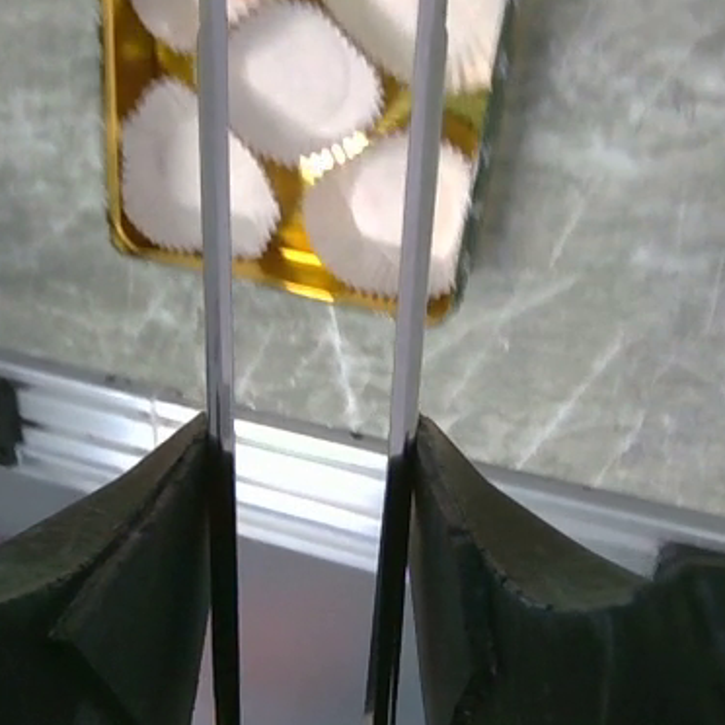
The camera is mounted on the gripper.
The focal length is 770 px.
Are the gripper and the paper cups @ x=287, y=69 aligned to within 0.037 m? no
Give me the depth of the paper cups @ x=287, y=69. 0.345 m
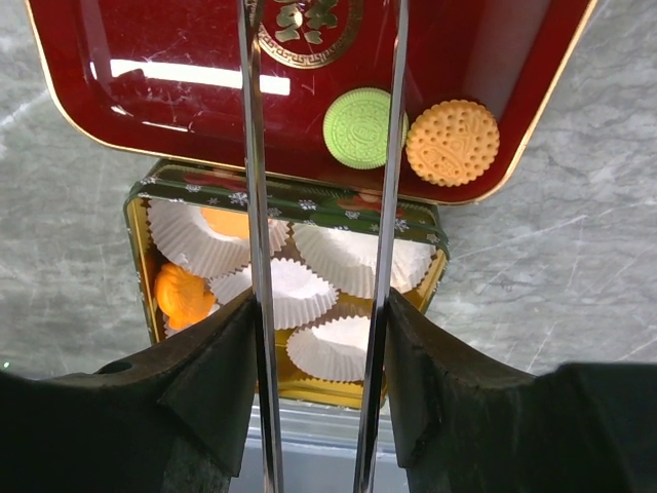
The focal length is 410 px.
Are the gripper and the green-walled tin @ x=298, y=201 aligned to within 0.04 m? yes
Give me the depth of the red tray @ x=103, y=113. 0.217 m
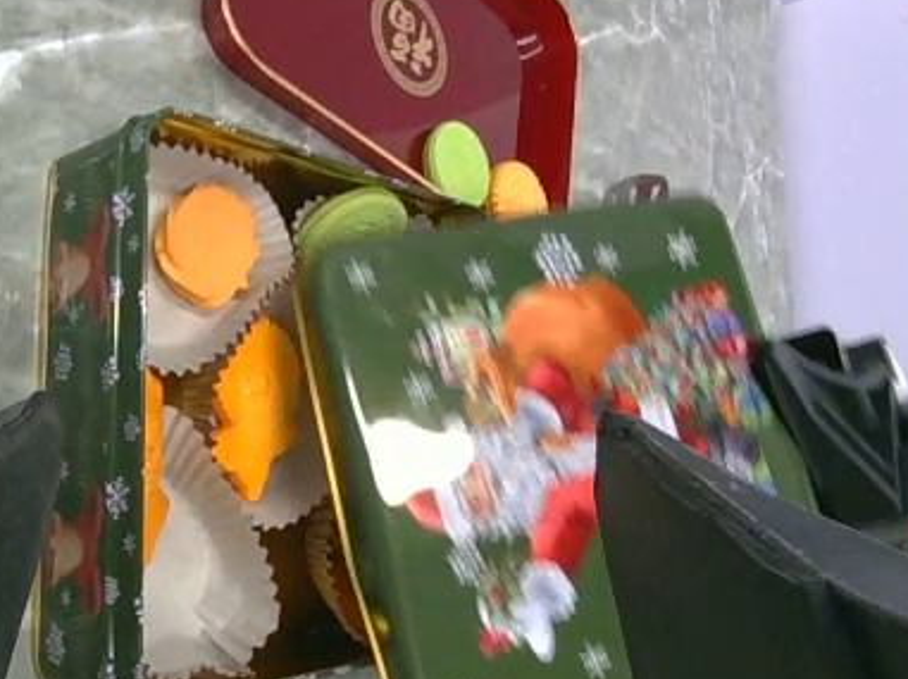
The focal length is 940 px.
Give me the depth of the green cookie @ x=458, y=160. 0.448 m
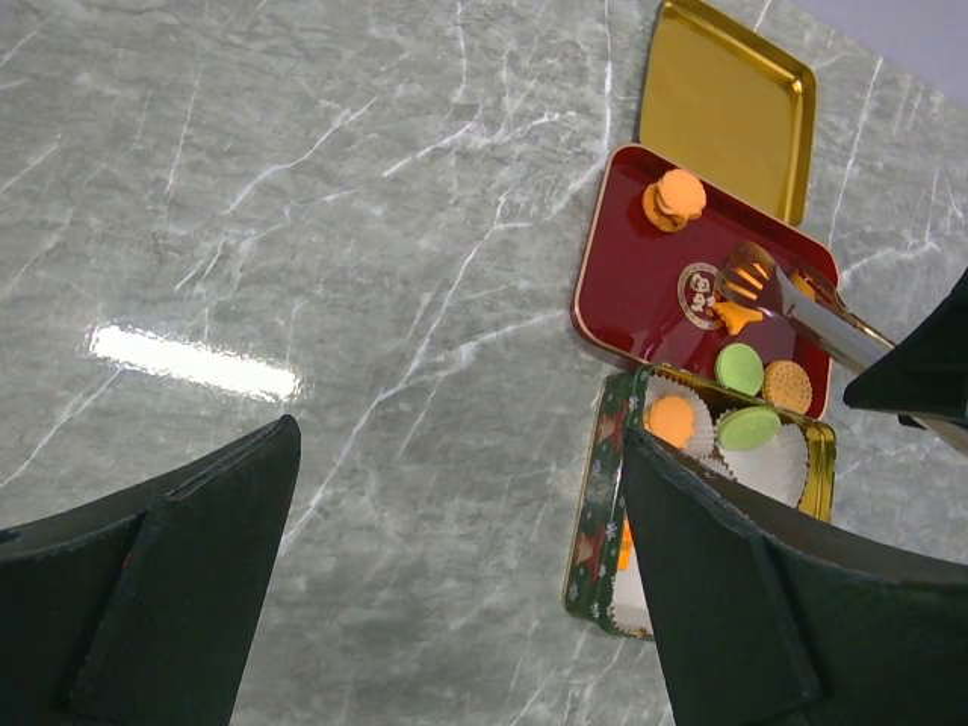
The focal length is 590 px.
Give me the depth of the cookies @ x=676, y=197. 0.447 m
